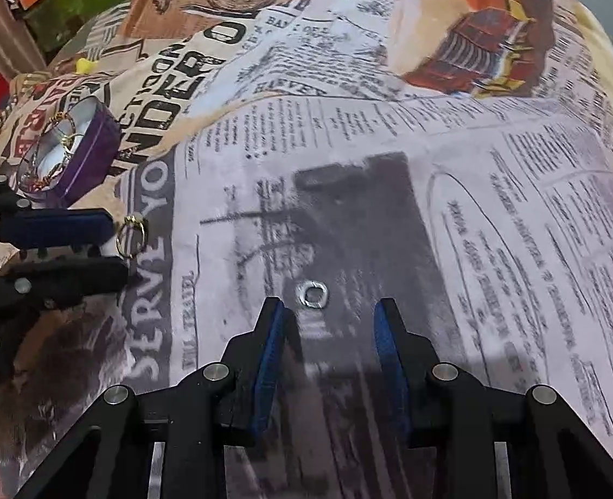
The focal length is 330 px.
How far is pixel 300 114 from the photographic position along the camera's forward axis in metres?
0.166

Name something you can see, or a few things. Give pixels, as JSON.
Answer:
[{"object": "small silver ring", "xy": [313, 291]}]

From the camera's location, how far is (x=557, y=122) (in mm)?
163

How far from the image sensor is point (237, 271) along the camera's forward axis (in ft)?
0.442

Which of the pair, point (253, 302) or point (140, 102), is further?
point (140, 102)

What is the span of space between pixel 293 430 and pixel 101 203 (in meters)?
0.140

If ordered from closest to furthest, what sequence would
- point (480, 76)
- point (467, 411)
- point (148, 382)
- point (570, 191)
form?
point (467, 411) < point (148, 382) < point (570, 191) < point (480, 76)

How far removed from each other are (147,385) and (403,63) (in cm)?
27.8

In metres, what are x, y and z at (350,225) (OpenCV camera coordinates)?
(0.019, -0.010, 0.143)

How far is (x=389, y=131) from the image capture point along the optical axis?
163 mm

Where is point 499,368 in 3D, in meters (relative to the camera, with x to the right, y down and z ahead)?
(0.072, 0.047, 0.107)

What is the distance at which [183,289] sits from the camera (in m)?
0.131

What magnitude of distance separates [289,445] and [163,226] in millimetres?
105

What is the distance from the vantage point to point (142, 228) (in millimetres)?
142

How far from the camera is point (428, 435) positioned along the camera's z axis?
0.066 metres

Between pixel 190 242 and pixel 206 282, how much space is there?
0.020m

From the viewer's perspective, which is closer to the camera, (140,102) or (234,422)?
(234,422)

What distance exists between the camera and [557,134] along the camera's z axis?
0.156m
